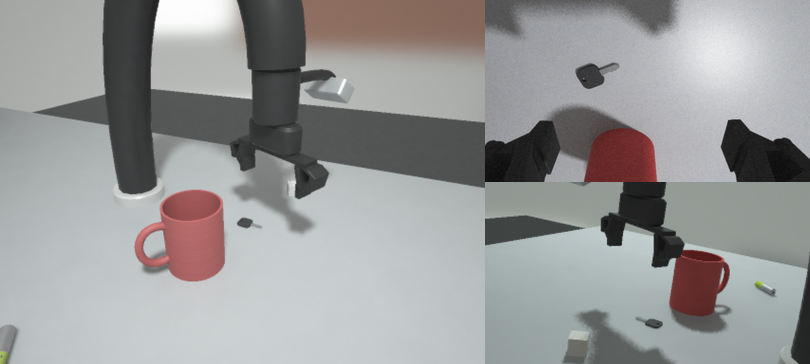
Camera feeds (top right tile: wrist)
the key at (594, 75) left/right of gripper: left
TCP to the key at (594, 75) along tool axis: 87 millimeters
